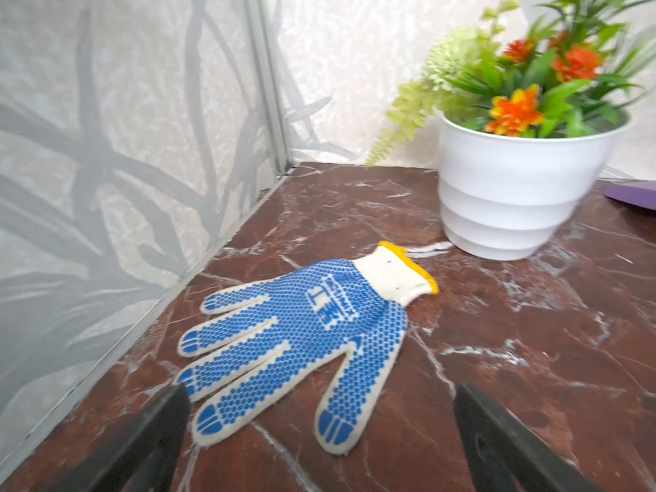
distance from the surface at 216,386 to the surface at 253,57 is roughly 0.46 m
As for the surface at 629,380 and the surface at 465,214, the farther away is the surface at 465,214.
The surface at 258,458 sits 0.17 m from the camera.
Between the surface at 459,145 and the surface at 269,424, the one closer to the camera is the surface at 269,424.
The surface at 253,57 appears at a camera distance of 0.45 m.
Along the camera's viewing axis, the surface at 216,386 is 0.20 m out.
